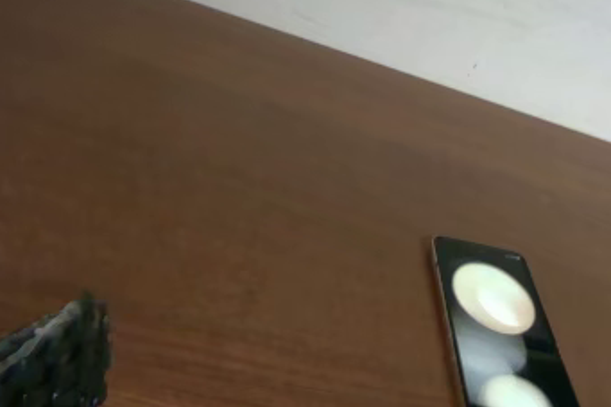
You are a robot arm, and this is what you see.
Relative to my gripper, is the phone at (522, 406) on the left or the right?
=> right
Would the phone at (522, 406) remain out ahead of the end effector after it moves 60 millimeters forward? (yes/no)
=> yes
